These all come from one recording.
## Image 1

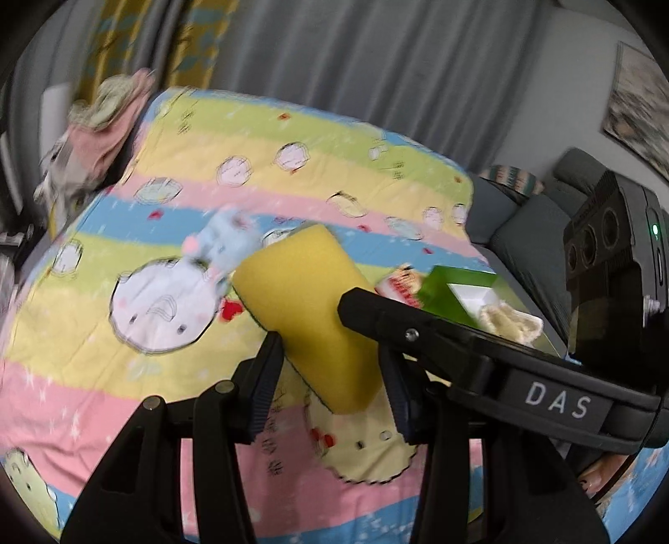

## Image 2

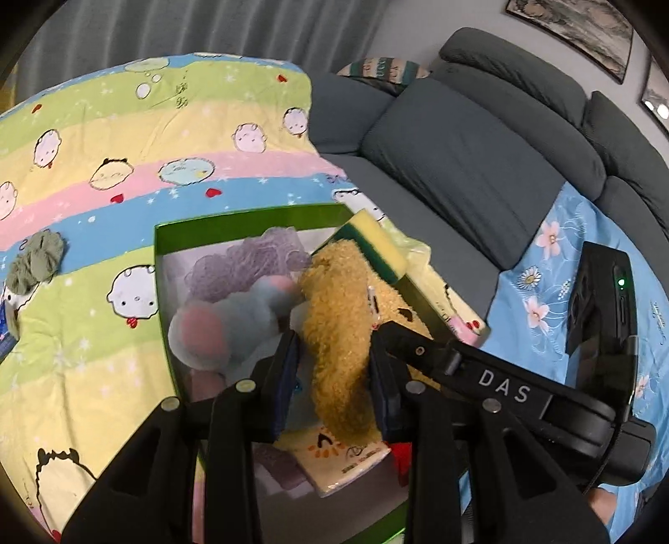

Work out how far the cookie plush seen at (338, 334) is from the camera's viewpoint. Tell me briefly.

10.0 centimeters from the camera.

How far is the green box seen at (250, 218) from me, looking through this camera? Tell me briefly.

22.7 centimeters, roughly.

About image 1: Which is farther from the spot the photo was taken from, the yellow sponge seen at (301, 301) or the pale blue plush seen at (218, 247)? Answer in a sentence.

The pale blue plush is farther.

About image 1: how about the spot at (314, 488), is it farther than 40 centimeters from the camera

Nope.

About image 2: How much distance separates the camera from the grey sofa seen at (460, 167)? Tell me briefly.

Somewhere near 54.4 centimeters.

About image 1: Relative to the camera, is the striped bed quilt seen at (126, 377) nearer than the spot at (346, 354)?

Nope.

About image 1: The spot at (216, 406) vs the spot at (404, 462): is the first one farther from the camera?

Nope.

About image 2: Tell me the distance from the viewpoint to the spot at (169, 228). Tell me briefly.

About 18.0 centimeters.

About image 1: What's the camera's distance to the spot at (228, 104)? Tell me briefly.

About 47.5 centimeters.

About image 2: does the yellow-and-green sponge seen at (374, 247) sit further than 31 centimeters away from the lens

Nope.

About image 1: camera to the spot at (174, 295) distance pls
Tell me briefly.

Depth: 26.7 centimeters.

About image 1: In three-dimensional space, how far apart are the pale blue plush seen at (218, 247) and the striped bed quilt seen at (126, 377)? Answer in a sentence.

My estimate is 18.2 centimeters.

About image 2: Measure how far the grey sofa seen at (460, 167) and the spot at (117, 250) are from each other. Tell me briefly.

Somewhere around 69.4 centimeters.

